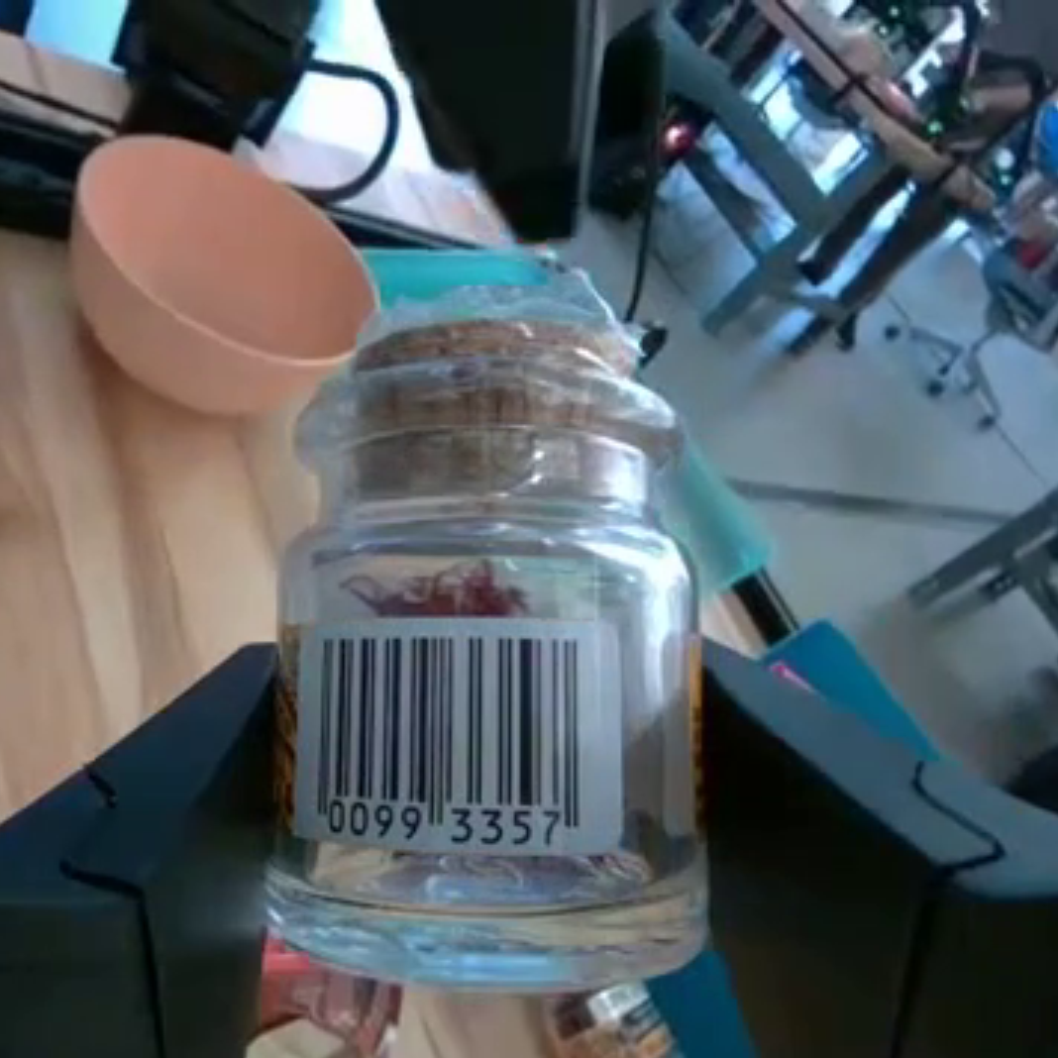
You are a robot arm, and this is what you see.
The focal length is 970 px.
In the real world, the longest dimension of the barcode label seen at (459, 711) is about 3 centimeters.
Side to side, the width of the barcode label seen at (459, 711) is about 2 centimeters.
Seen from the camera, the peach bowl lies at a depth of 51 centimeters.
